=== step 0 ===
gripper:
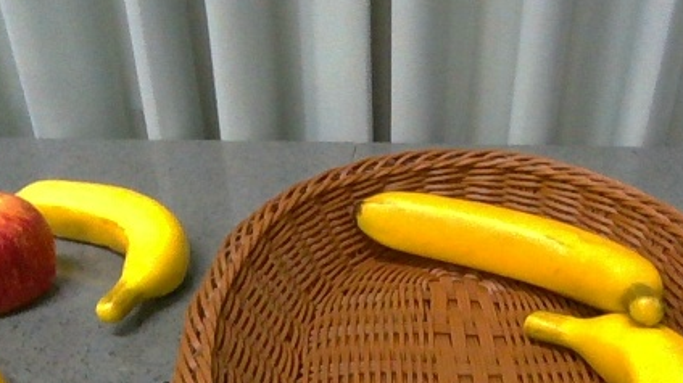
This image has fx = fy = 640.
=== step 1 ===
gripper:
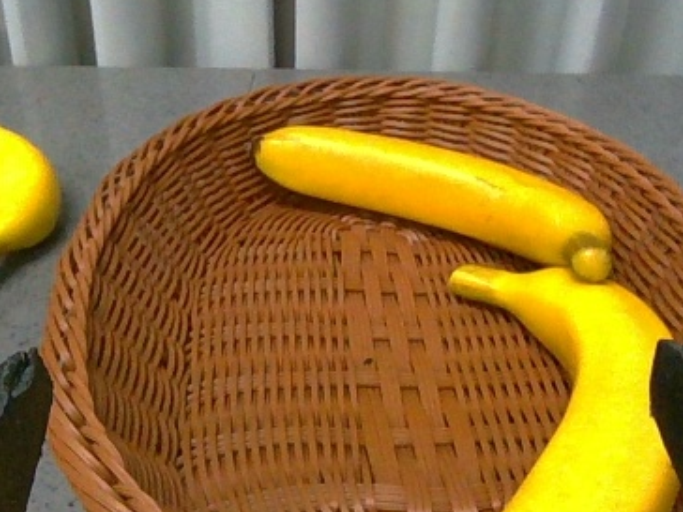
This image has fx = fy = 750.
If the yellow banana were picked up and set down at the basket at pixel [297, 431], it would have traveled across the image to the left.
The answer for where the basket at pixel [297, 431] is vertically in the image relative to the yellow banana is down.
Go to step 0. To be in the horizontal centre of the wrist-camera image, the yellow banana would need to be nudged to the left.
